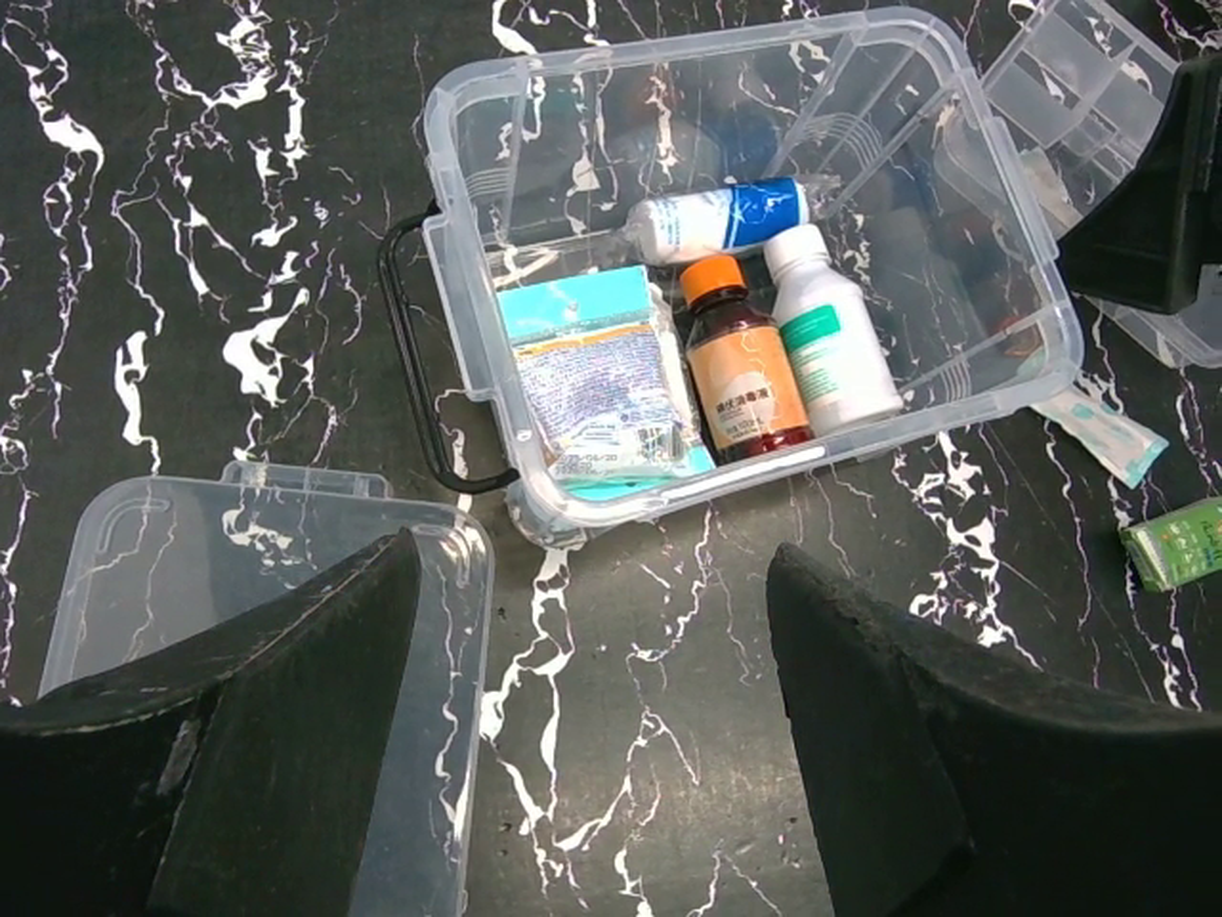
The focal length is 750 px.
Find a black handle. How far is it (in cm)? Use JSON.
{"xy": [392, 277], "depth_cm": 29.5}
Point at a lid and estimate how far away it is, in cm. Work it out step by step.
Position in the image: (799, 243)
Edge pixels: (767, 258), (823, 239)
Apparent size = √((823 - 767)² + (258 - 239)²) = 59 px
Real size ≈ 2.8 cm
Distance from the camera = focal length × real size / apparent size = 750 × 2.8 / 59 = 35.6 cm
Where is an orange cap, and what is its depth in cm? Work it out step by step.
Position in the image: (718, 272)
Edge pixels: (683, 285), (739, 268)
Apparent size = √((739 - 683)² + (285 - 268)²) = 59 px
Real size ≈ 2.7 cm
Distance from the camera = focal length × real size / apparent size = 750 × 2.7 / 59 = 34.3 cm
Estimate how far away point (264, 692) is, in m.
0.083
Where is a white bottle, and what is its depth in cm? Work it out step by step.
Position in the image: (837, 362)
Edge pixels: (782, 342), (867, 312)
Apparent size = √((867 - 782)² + (342 - 312)²) = 90 px
Real size ≈ 4.1 cm
Distance from the camera = focal length × real size / apparent size = 750 × 4.1 / 90 = 34.2 cm
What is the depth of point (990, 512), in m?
0.389
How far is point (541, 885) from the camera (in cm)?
31.8
